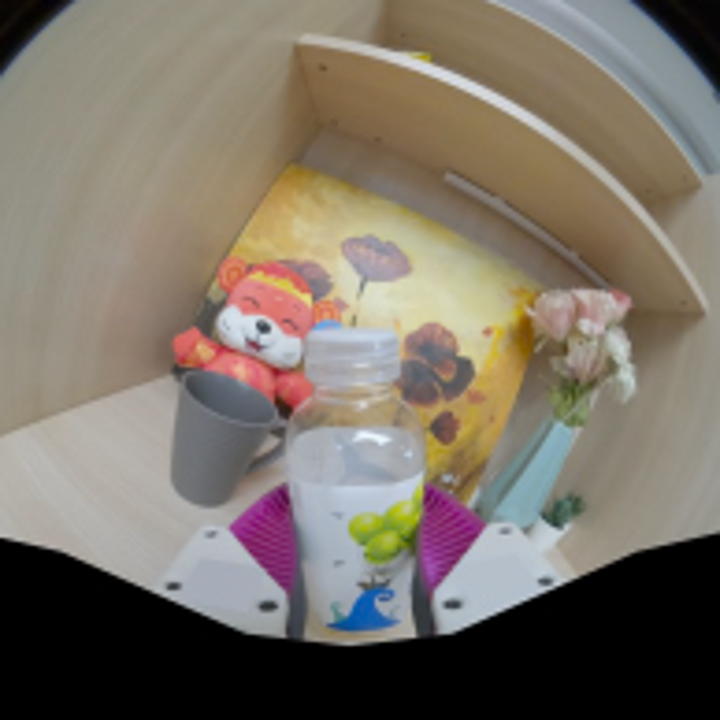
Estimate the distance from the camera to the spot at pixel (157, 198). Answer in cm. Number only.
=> 24.3
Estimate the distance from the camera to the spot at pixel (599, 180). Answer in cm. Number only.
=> 26.3
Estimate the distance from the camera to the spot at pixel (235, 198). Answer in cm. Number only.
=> 39.0
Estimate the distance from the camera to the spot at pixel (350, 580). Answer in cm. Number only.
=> 10.7
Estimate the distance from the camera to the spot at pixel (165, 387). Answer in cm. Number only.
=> 41.1
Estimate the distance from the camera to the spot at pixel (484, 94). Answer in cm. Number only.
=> 25.2
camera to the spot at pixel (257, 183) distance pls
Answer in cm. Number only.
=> 42.0
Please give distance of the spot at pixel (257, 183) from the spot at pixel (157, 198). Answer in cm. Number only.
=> 21.2
